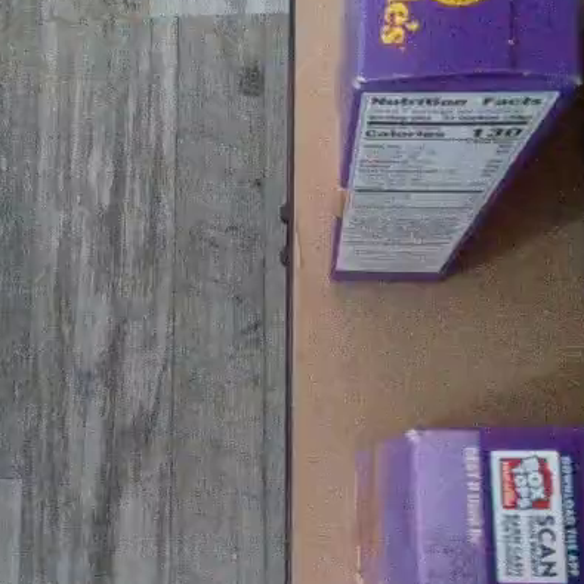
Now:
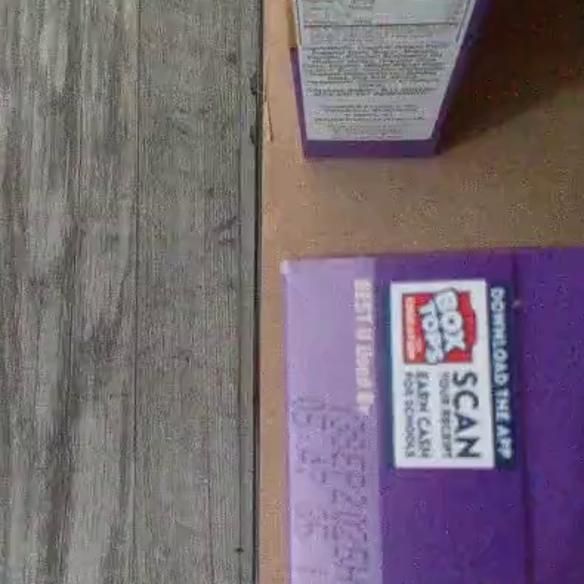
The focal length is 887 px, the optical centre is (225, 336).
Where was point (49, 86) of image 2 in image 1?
[96, 203]
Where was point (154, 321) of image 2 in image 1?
[188, 412]
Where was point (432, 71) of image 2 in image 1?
[448, 233]
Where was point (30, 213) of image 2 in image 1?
[78, 315]
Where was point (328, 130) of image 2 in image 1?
[356, 264]
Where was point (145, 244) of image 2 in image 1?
[181, 344]
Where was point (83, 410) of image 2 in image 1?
[124, 492]
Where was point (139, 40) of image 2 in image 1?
[176, 165]
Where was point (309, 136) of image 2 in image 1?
[338, 268]
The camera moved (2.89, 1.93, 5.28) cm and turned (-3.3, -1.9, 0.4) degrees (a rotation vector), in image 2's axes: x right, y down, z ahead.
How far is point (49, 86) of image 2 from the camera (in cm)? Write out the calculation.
In image 1: (96, 203)
Lens distortion: small
With the camera's turn undone = (96, 203) rotated by (3.3, 1.9, -0.4) degrees = (124, 152)
Parallax in x = 124 - 49 = 75 px
Pixels from centre = 124 - 225 = -101 px
Depth = (focal length * move right - pixels from centre * move ahead) / parallax = (887 * 2.89 - (-101) * 5.28) / 75 = (2563.43 - (-533.28)) / 75 = 3096.71 / 75 = 41.3 cm
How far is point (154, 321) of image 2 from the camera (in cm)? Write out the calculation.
In image 1: (188, 412)
Lens distortion: small
With the camera's turn undone = (188, 412) rotated by (3.3, 1.9, -0.4) degrees = (218, 361)
Parallax in x = 218 - 154 = 64 px
Pixels from centre = 218 - 225 = -7 px
Depth = (focal length * move right - pixels from centre * move ahead) / parallax = (887 * 2.89 - (-7) * 5.28) / 64 = (2563.43 - (-36.96)) / 64 = 2600.39 / 64 = 40.6 cm
